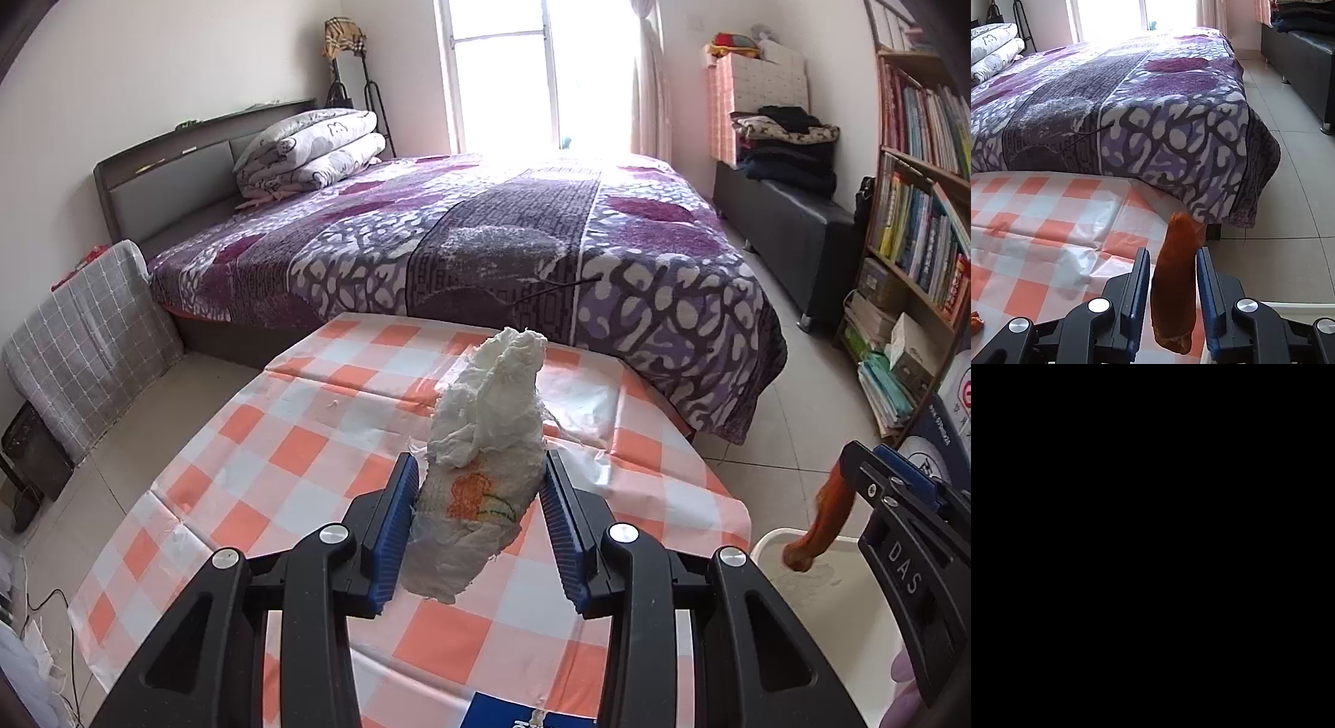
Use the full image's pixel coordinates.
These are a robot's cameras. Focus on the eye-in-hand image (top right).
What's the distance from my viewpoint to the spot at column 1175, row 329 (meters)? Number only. 0.105
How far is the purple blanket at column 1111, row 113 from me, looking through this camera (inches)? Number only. 19.3
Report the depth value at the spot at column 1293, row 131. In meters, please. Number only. 1.025
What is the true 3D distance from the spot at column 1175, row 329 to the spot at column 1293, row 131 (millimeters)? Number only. 1139
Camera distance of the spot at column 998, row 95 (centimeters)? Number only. 83.3
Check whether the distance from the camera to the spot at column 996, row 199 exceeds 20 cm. Yes.
